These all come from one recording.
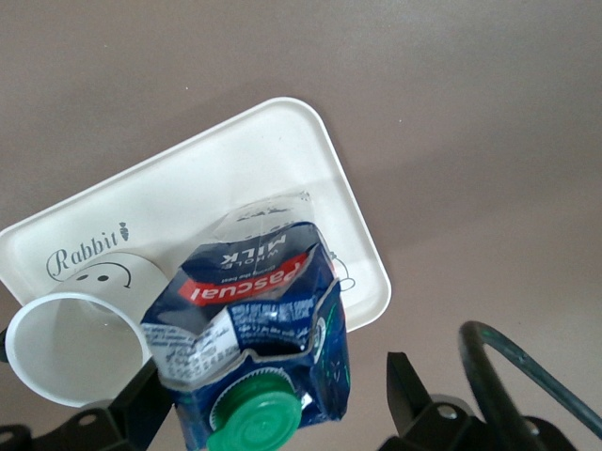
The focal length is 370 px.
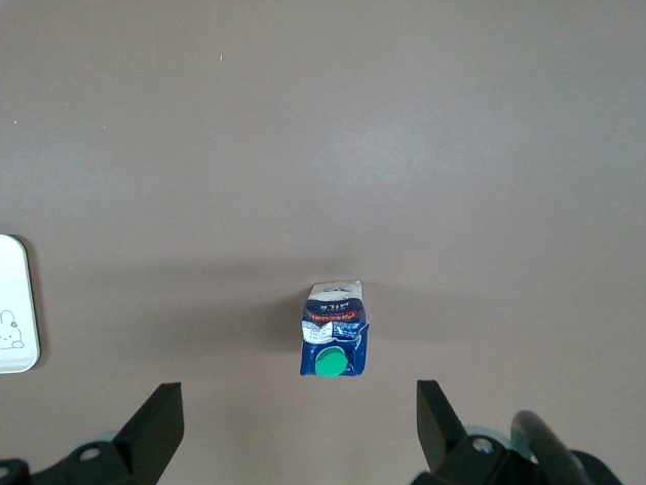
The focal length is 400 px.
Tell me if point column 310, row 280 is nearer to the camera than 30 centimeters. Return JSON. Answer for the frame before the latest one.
{"result": true}
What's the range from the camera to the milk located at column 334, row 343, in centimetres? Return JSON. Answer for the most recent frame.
{"result_cm": 41.7}
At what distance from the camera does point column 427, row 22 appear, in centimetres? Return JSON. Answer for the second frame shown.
{"result_cm": 56.6}
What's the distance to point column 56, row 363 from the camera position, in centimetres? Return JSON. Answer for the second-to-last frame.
{"result_cm": 27.9}
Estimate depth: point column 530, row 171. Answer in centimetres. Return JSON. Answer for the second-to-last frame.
{"result_cm": 32.1}
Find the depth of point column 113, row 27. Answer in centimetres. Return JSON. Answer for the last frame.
{"result_cm": 57.8}
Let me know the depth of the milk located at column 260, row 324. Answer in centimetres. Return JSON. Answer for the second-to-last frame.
{"result_cm": 11.1}
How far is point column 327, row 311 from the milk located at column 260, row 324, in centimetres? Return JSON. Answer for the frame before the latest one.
{"result_cm": 2.4}
